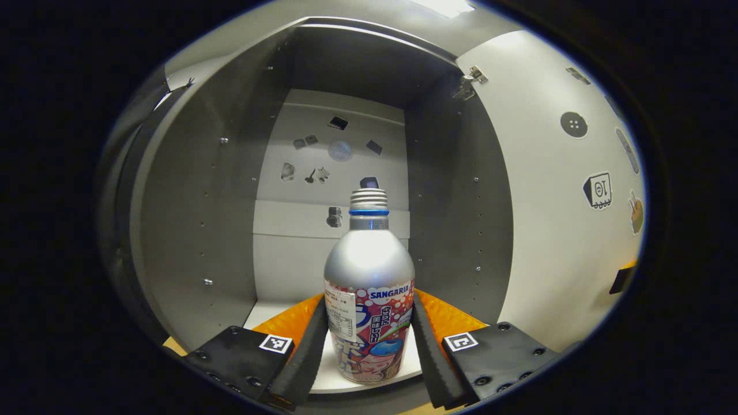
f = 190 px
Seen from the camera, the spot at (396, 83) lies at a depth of 14.7 inches.
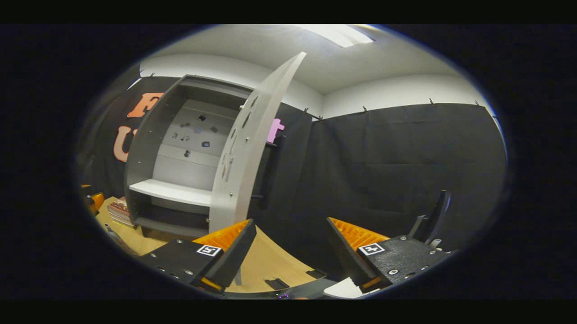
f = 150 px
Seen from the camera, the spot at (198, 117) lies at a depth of 25.2 inches.
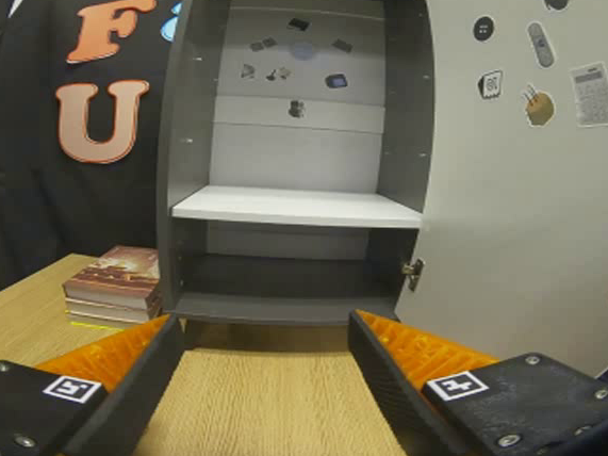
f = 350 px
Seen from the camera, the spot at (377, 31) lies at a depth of 25.3 inches.
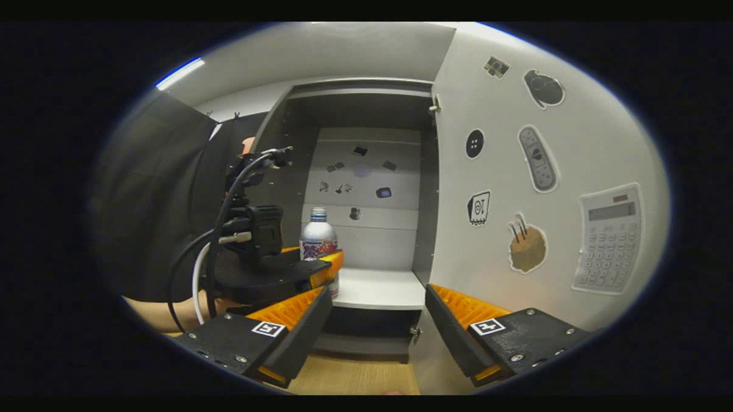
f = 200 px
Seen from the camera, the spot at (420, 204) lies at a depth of 21.8 inches.
